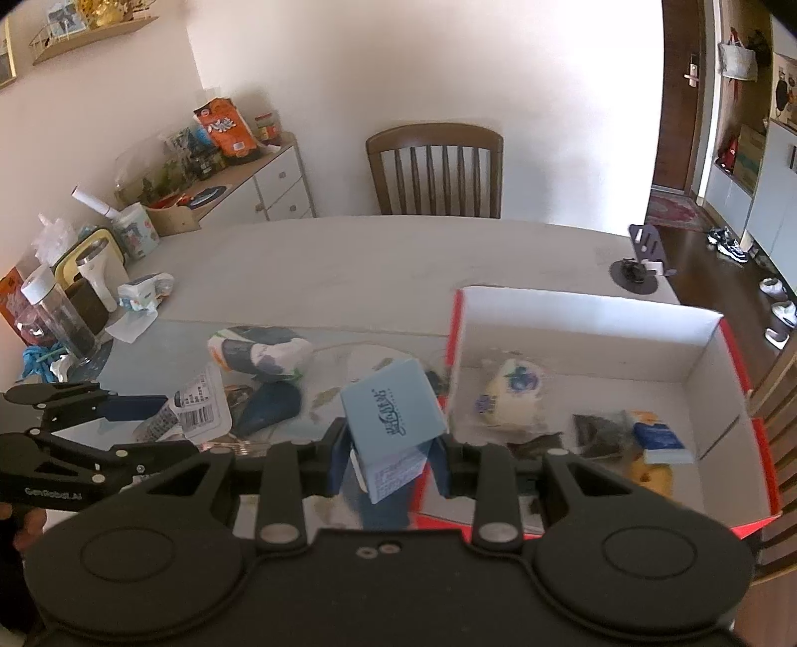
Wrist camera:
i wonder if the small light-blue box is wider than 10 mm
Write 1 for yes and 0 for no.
1
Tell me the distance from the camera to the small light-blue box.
117 mm.
